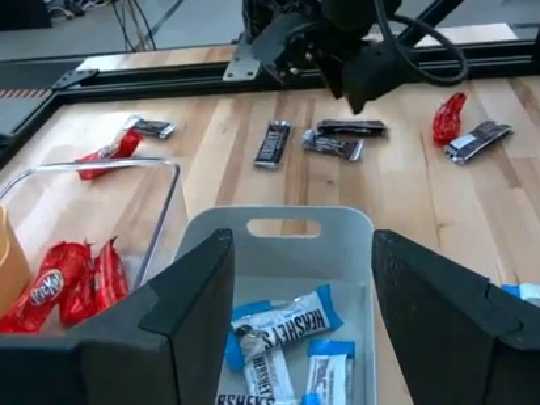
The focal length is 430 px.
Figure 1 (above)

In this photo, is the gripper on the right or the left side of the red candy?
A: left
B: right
A
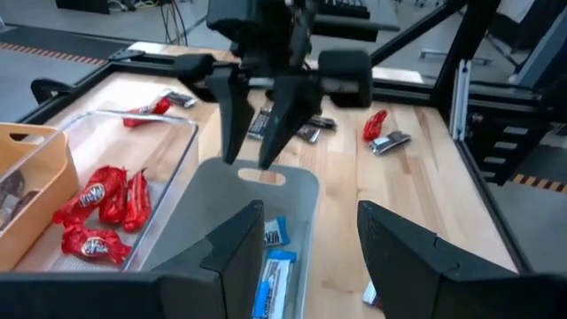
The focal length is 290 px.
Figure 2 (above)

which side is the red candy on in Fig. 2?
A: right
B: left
B
